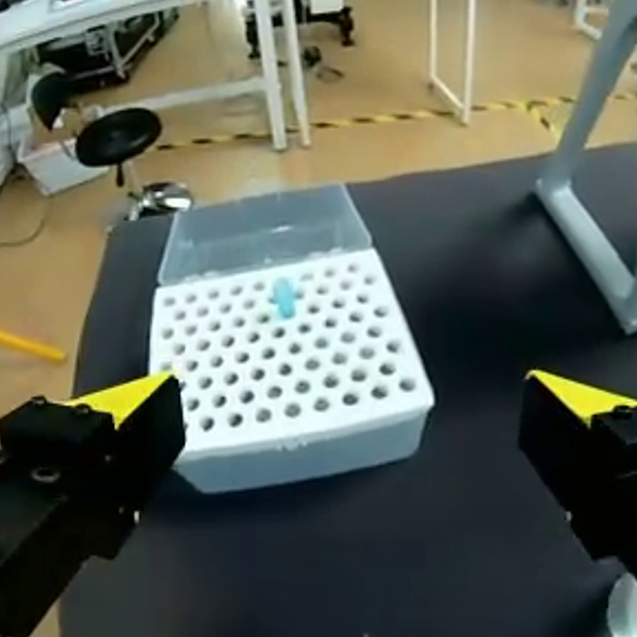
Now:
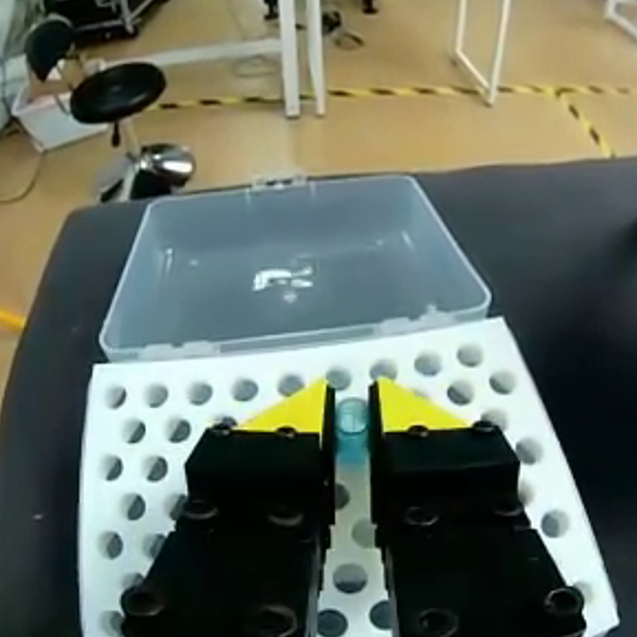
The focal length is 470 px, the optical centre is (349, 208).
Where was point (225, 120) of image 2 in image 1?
[219, 157]
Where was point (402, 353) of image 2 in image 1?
[317, 268]
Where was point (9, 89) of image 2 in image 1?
[14, 137]
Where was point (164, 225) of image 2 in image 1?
[185, 225]
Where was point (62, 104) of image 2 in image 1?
[68, 150]
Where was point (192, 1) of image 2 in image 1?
[178, 43]
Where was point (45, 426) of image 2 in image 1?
[110, 356]
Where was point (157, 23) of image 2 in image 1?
[147, 67]
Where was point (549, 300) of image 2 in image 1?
[441, 257]
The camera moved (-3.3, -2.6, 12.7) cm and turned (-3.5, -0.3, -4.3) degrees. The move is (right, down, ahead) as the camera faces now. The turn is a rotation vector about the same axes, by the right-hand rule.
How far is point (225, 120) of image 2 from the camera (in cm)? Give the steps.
In image 1: (219, 157)
Lens distortion: small
With the camera's turn undone = (219, 157) rotated by (3.5, 0.3, 4.3) degrees = (226, 118)
Parallax in y = 118 - 120 = -2 px, too small to triangulate
Depth ~ 179.0 cm
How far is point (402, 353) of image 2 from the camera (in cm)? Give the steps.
In image 1: (317, 268)
Lens distortion: too large to triangulate
Depth ~ 13.0 cm
